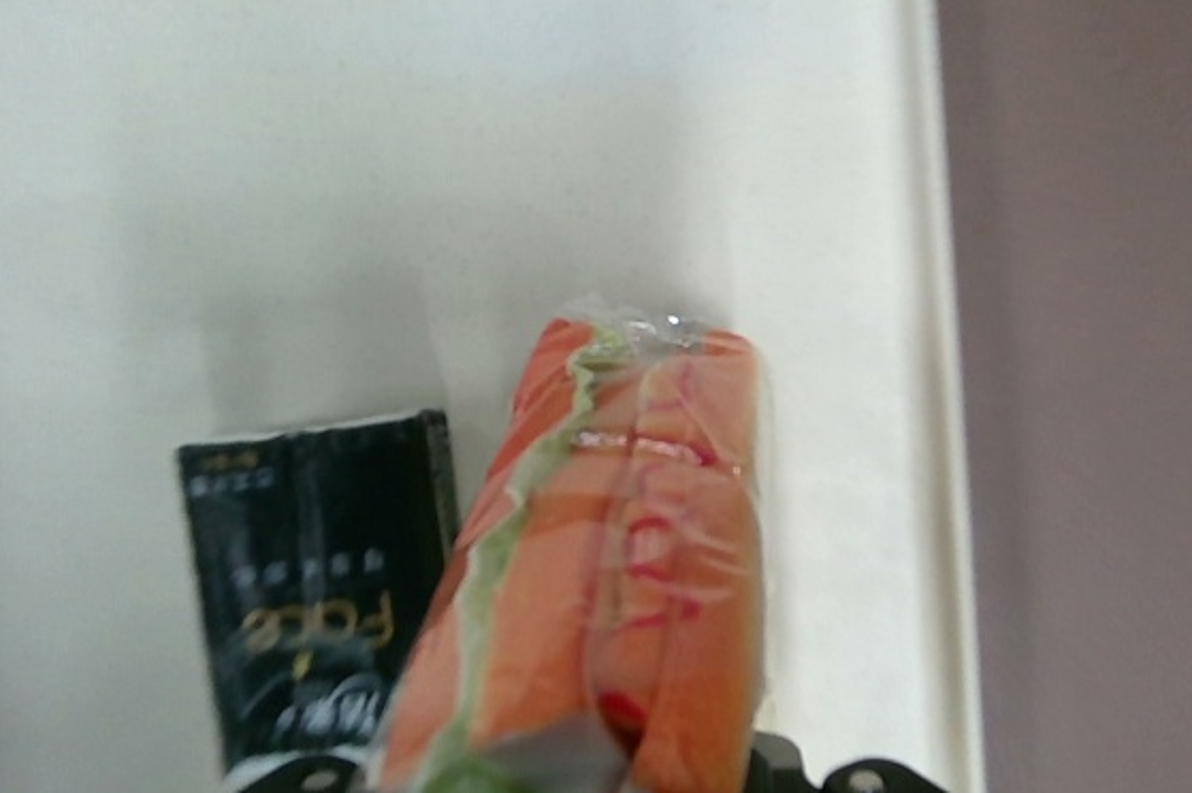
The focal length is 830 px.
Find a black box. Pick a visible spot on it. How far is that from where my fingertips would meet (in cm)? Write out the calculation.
Where the fingertips would meet: pixel (639, 690), depth ≈ 15.5 cm
Black box: pixel (323, 578), depth ≈ 17.2 cm
Forward = object depth - fingertip depth = 17.2 - 15.5 = 1.7 cm
Right of the fingertips ≈ -6.8 cm
Down from the fingertips ≈ -1.7 cm
Distance = √(forward² + right² + down²) = √(1.7² + (-6.8)² + (-1.7)²) = 7.2 cm
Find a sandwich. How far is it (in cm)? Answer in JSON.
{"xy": [606, 568], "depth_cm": 9.9}
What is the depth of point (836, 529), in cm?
20.4
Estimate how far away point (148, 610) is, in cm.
19.8
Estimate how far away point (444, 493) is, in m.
0.184
